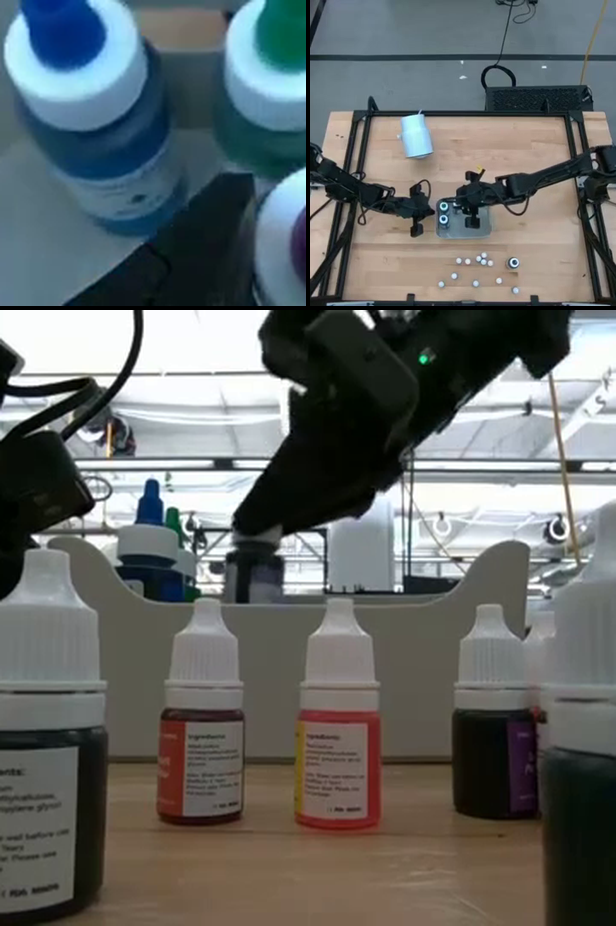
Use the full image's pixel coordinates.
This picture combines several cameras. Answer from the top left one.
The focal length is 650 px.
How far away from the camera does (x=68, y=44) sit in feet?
0.409

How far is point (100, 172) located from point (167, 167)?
28 mm

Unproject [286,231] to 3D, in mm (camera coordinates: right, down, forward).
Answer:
(19, 11, 93)

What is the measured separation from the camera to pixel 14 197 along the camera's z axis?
0.227 m

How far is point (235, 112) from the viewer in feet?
0.437

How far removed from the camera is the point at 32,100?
136 mm

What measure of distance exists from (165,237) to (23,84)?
65mm

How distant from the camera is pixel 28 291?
21.6cm

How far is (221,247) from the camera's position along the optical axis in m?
0.076

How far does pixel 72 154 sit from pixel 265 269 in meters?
0.067

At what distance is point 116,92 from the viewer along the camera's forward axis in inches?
5.20

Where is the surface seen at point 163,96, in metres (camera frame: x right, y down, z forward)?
(0.003, -0.013, 0.154)

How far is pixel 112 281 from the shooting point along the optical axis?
0.231 feet

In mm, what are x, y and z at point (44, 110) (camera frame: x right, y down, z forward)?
(-21, -9, 137)

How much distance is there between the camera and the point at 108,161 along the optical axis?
0.152 m
